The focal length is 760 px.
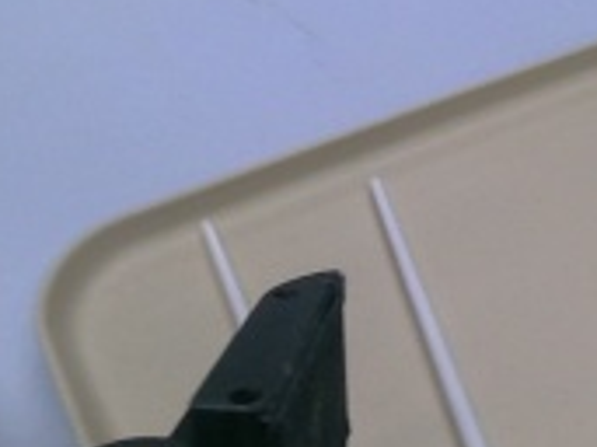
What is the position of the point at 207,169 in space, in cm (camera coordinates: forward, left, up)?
(27.8, 3.0, 1.8)

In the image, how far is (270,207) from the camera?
25.9cm

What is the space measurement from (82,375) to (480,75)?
0.187 metres

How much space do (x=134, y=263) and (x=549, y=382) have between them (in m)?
0.131

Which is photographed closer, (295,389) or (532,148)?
(295,389)

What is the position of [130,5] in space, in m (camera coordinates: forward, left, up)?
(0.356, 0.070, 0.093)

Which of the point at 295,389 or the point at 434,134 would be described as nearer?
the point at 295,389

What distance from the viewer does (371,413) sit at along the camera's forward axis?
0.202 m

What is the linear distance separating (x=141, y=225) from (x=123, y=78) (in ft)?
0.300

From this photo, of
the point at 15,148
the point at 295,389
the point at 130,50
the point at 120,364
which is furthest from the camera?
the point at 130,50

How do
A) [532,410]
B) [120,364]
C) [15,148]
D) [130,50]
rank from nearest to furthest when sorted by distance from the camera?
[532,410] → [120,364] → [15,148] → [130,50]

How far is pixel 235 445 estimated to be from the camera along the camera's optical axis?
0.239 ft

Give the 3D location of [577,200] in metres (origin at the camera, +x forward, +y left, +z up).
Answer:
(0.250, -0.096, 0.008)

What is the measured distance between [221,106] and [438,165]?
8.8 cm

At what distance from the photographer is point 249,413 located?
0.072 m

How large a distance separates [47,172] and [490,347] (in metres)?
0.165

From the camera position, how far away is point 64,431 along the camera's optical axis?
0.693 feet

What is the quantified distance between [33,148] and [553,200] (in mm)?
184

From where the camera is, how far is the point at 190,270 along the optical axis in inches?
9.61

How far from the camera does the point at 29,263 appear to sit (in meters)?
0.254

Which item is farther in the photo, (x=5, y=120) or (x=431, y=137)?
(x=5, y=120)

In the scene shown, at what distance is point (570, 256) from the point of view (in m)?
0.234

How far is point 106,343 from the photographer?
227mm
